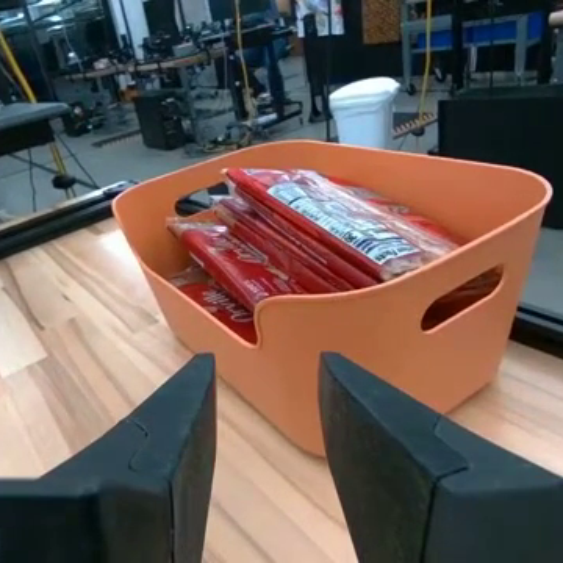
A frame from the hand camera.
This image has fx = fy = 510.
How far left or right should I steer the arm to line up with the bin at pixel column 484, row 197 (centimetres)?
14.7 centimetres to the right
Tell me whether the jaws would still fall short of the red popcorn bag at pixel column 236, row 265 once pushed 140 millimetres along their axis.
yes
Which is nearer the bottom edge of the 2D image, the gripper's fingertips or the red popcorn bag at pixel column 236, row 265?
the gripper's fingertips
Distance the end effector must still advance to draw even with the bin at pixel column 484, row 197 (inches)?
around 8.3 inches
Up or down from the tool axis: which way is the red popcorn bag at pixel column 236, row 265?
down
